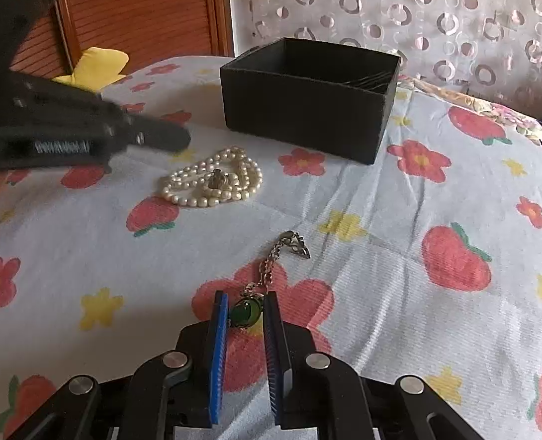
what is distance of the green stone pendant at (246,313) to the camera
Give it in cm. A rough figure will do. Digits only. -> 13
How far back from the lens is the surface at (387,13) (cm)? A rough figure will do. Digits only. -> 152
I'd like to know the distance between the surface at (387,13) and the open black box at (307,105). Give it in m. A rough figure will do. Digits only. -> 1.94
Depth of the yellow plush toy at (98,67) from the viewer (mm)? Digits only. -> 567
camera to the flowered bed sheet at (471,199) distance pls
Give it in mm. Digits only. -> 189
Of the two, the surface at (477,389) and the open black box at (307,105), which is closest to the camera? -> surface at (477,389)
